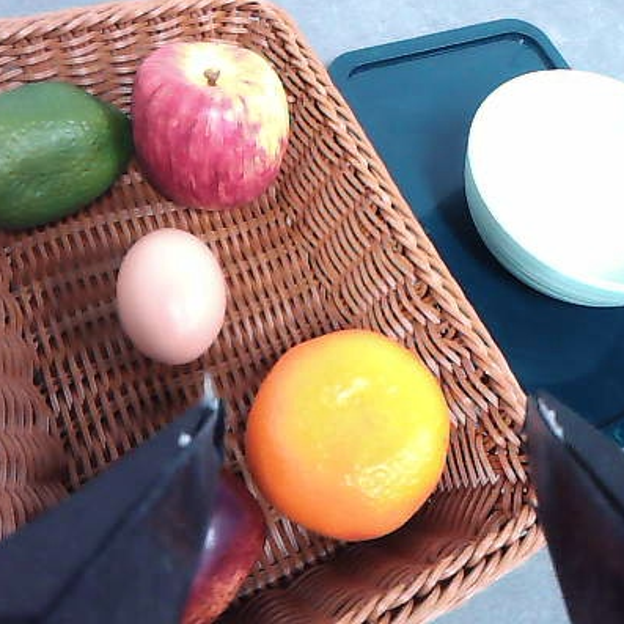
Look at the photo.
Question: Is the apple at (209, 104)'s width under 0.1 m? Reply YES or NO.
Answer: YES

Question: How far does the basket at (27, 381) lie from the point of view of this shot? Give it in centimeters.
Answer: 28.8

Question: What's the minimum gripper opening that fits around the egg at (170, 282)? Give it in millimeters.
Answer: 43

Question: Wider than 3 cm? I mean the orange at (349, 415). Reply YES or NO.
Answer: YES

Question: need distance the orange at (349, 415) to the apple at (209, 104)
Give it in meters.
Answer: 0.143

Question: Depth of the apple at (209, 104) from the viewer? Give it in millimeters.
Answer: 302

